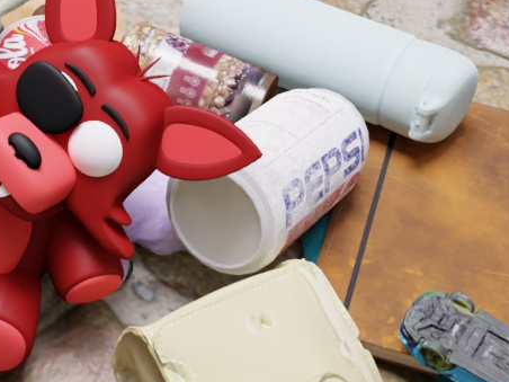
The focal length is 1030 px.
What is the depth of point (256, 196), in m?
0.598
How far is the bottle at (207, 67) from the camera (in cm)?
71.9
